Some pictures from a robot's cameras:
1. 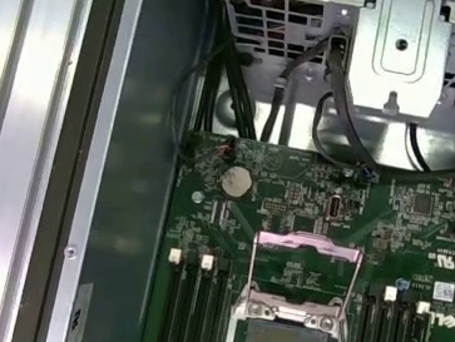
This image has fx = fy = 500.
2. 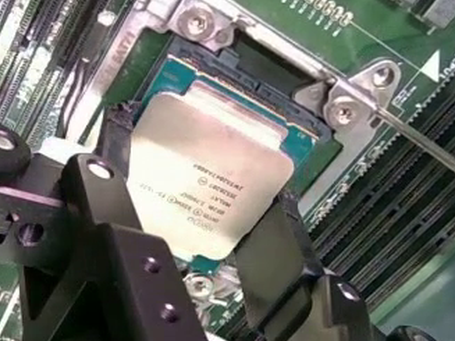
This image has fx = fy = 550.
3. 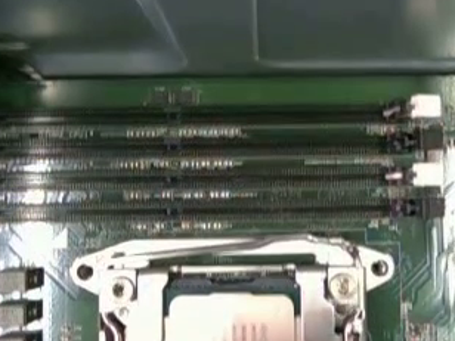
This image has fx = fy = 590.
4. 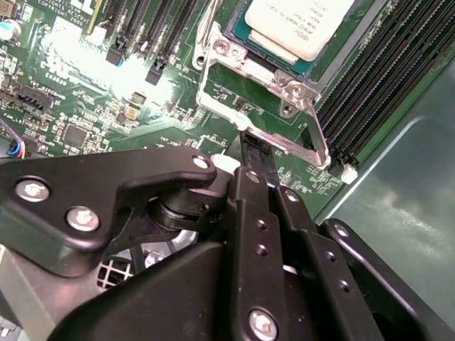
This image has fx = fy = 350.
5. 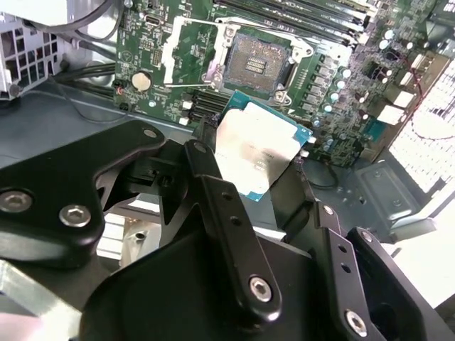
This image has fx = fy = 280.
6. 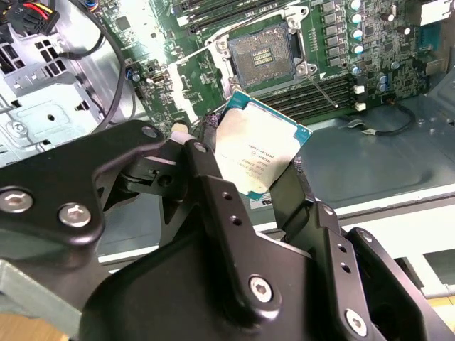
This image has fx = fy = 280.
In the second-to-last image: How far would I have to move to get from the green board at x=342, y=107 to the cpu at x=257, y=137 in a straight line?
0.217 meters

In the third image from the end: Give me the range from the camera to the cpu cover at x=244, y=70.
0.185 meters

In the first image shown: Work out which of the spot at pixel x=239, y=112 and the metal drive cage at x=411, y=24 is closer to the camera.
the metal drive cage at x=411, y=24

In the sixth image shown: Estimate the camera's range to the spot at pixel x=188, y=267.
0.067 meters

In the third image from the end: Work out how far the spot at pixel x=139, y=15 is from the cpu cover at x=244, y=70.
0.059 meters

